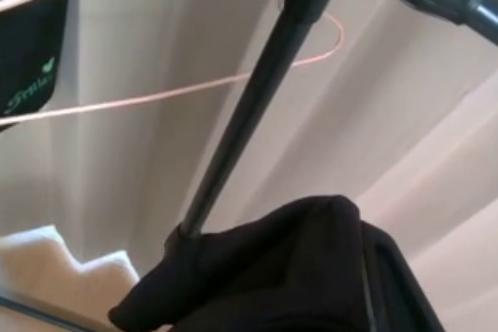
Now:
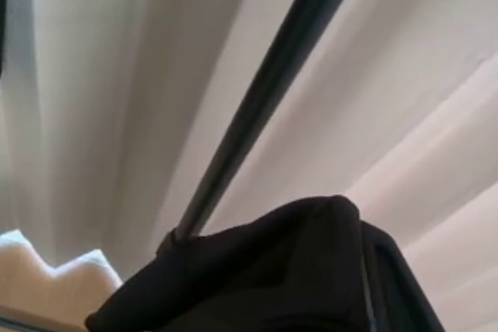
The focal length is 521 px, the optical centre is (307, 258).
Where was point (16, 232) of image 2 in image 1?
[51, 227]
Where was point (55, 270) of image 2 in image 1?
[81, 266]
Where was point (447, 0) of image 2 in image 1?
[439, 35]
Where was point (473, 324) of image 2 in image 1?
out of view
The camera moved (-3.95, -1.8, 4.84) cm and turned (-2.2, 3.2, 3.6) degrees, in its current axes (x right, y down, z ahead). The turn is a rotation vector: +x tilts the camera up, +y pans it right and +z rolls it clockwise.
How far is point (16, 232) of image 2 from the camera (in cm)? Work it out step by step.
Match in image 1: (51, 227)
Lens distortion: small
With the camera's turn undone = (51, 227) rotated by (2.2, -3.2, -3.6) degrees = (11, 223)
Parallax in y = 223 - 232 = -9 px, too small to triangulate
Depth by eye ~ 112.4 cm
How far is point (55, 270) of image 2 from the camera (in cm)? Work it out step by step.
Match in image 1: (81, 266)
Lens distortion: small
With the camera's turn undone = (81, 266) rotated by (2.2, -3.2, -3.6) degrees = (46, 261)
Parallax in x = 46 - 55 = -9 px, too small to triangulate
Depth by eye ~ 114.1 cm
